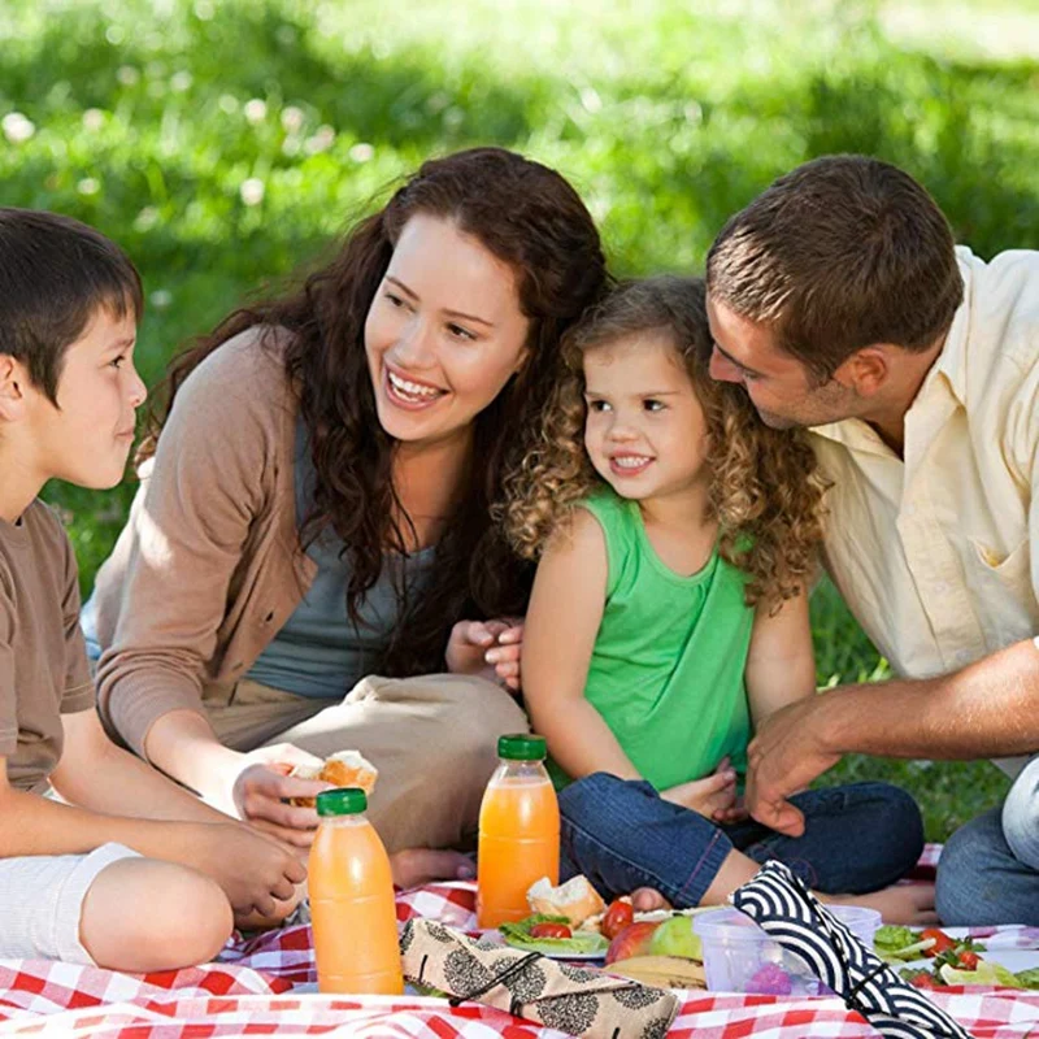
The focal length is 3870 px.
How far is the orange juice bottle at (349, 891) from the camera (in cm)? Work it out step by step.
Endpoints: (340, 788), (362, 994)
Real size: about 27.1 cm
Size in the image = sqrt((362 - 340)^2 + (994 - 788)^2) = 207 px
Distance from the camera = focal length * real size / size in the image = 3870 * 27.1 / 207 = 506.7 cm
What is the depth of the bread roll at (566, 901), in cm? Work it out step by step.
Endpoints: (528, 901), (604, 901)
Real size: about 11.5 cm
Size in the image = 604 - 528 = 76 px
Distance from the camera = focal length * real size / size in the image = 3870 * 11.5 / 76 = 585.6 cm
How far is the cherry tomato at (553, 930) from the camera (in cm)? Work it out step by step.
Endpoints: (529, 929), (572, 930)
Real size: about 6.2 cm
Size in the image = sqrt((572 - 529)^2 + (930 - 929)^2) = 43 px
Distance from the camera = focal length * real size / size in the image = 3870 * 6.2 / 43 = 558.0 cm
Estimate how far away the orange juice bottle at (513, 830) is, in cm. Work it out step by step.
Endpoints: (520, 734), (518, 922)
Real size: about 28.7 cm
Size in the image = sqrt((520 - 518)^2 + (922 - 734)^2) = 188 px
Distance from the camera = focal length * real size / size in the image = 3870 * 28.7 / 188 = 590.8 cm
